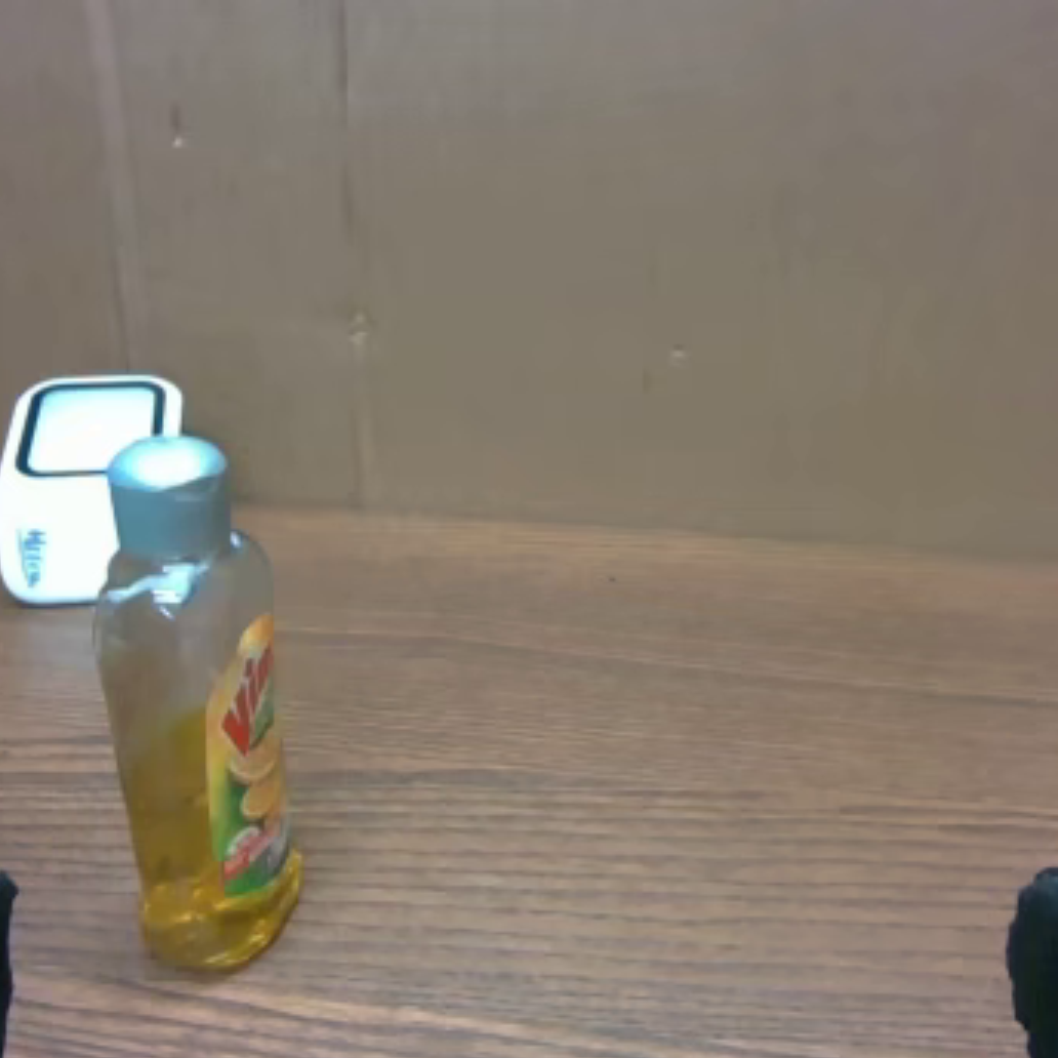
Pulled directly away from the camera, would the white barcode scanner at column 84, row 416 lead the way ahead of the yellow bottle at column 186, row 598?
yes
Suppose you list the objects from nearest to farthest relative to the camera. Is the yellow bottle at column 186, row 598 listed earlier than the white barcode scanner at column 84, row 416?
yes
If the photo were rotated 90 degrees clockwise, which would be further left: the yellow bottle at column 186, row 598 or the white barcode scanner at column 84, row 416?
the yellow bottle
